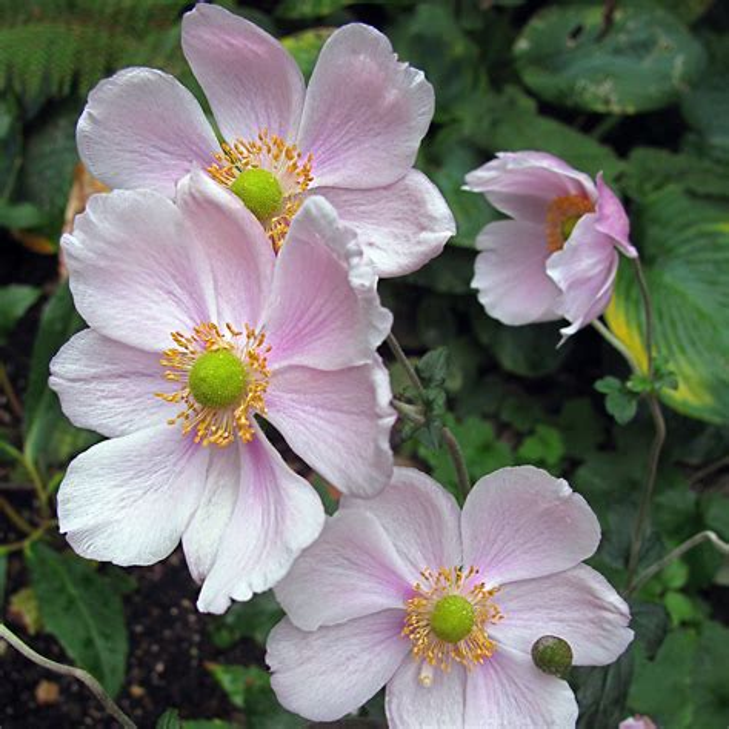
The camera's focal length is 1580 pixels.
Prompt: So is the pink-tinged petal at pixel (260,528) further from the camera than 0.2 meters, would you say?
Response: yes

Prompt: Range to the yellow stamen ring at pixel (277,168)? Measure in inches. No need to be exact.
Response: 11 inches

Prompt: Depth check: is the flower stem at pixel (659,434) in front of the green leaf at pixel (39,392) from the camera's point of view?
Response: yes

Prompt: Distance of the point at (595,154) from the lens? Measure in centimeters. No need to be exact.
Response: 46 centimeters

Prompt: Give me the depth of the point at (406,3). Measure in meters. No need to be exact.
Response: 0.50 meters

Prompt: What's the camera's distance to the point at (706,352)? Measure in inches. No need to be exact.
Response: 17 inches

